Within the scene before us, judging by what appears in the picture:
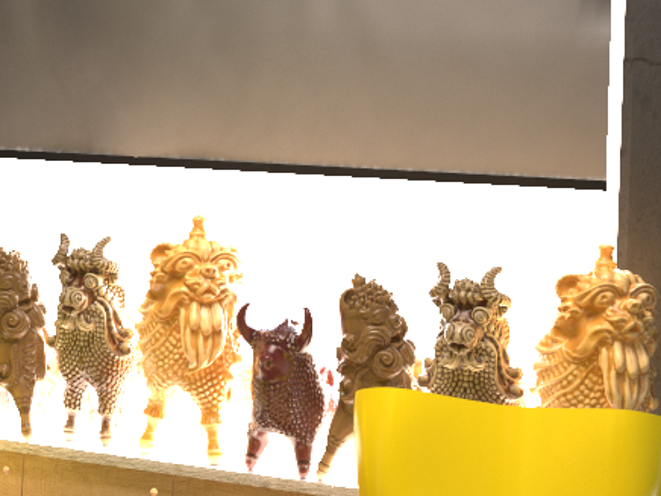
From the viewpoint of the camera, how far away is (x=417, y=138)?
4.04 m

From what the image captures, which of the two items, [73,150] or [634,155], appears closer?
[634,155]

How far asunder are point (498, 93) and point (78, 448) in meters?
1.57

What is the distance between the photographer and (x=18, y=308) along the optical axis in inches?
148

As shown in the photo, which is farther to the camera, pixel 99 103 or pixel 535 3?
pixel 99 103

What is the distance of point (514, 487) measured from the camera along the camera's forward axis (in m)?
2.72

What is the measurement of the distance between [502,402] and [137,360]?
3.41ft

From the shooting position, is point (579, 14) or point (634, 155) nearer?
point (634, 155)

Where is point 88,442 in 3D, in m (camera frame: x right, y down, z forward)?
(-0.67, 0.53, 3.80)

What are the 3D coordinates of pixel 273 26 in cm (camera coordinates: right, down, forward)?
(-18, -69, 416)

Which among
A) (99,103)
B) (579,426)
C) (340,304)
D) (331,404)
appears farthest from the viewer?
(99,103)

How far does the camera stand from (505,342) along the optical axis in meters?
3.44

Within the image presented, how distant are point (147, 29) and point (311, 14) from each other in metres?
0.55

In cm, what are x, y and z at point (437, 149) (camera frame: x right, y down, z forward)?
(32, -30, 403)

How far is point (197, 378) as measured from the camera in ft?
11.8

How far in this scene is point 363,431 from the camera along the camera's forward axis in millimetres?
2776

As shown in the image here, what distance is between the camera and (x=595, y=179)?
12.8 feet

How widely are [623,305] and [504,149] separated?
90 centimetres

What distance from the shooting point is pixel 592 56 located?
3.87m

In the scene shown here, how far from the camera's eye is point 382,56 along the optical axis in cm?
406

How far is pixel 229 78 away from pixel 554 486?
1.96 meters

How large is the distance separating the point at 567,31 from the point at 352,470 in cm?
139

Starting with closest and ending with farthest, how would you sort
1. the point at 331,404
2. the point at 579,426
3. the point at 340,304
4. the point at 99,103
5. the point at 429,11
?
1. the point at 579,426
2. the point at 340,304
3. the point at 331,404
4. the point at 429,11
5. the point at 99,103
